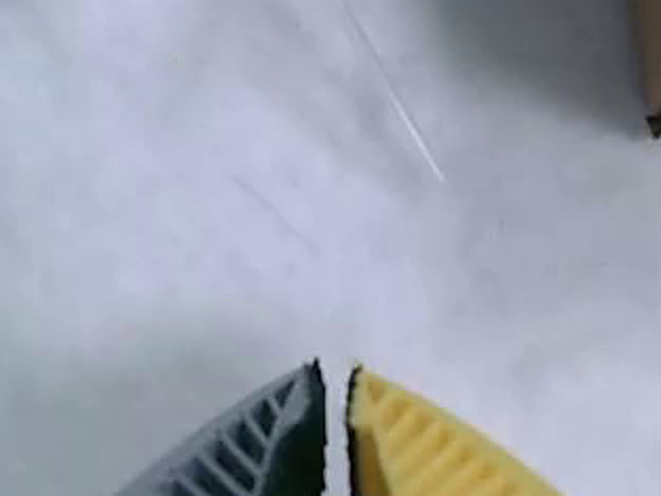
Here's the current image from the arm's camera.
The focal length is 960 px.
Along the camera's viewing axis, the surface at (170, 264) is 16 cm out.
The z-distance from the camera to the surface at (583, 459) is 15 cm.
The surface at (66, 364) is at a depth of 16 cm.
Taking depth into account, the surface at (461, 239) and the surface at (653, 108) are 4 cm apart.
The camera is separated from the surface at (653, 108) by 15 cm.
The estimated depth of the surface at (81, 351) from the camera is 16 cm.
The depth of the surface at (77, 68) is 16 cm.
